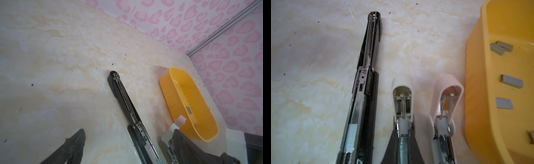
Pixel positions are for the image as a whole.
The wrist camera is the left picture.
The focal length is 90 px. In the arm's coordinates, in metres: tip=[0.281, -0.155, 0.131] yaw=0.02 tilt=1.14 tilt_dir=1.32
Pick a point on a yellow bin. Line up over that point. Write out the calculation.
Yellow bin: pixel (165, 86)
Where the gripper would land: (95, 142)
Offset right in the picture ~ 0.218 m
Offset up in the picture ~ 0.170 m
Picture right, in the arm's axes = (cos(yaw), sin(yaw)) = (cos(0.02), sin(0.02)) = (1.000, 0.020)
Picture up, in the arm's axes = (-sin(yaw), cos(yaw)) = (-0.020, 1.000)
Move = offset right * picture right + offset up * picture up = 0.218 * (1.000, 0.020) + 0.170 * (-0.020, 1.000) = (0.215, 0.174) m
Target = tip + move = (0.281, -0.155) + (0.215, 0.174) = (0.496, 0.019) m
Length of the move = sqrt(0.215**2 + 0.174**2) = 0.277 m
Already lined up (within 0.02 m)? 0.277 >= 0.02, so no
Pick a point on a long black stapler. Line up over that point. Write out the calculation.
Long black stapler: pixel (125, 97)
Where the gripper would land: (95, 142)
Offset right in the picture ~ 0.049 m
Offset up in the picture ~ 0.089 m
Picture right, in the arm's axes = (cos(yaw), sin(yaw)) = (cos(0.02), sin(0.02)) = (1.000, 0.020)
Picture up, in the arm's axes = (-sin(yaw), cos(yaw)) = (-0.020, 1.000)
Move = offset right * picture right + offset up * picture up = 0.049 * (1.000, 0.020) + 0.089 * (-0.020, 1.000) = (0.047, 0.090) m
Target = tip + move = (0.281, -0.155) + (0.047, 0.090) = (0.328, -0.065) m
Length of the move = sqrt(0.047**2 + 0.090**2) = 0.102 m
Already lined up (within 0.02 m)? 0.102 >= 0.02, so no
